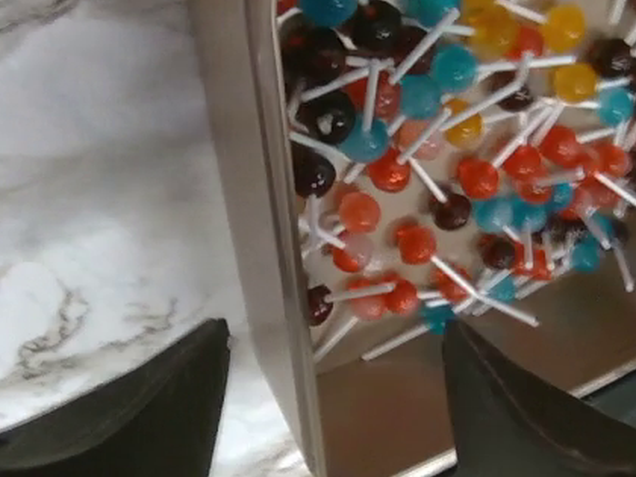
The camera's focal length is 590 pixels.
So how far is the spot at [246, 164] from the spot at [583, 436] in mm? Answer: 97 millimeters
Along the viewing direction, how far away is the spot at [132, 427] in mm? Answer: 85 millimeters
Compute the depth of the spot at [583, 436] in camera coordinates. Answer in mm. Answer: 72 millimeters
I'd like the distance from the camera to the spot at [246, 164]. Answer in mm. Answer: 143 millimeters
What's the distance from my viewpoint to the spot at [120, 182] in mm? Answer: 169 millimeters
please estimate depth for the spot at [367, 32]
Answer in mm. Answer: 161 millimeters
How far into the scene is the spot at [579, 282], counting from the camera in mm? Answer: 268 millimeters
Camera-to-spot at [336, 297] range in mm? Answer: 219 millimeters
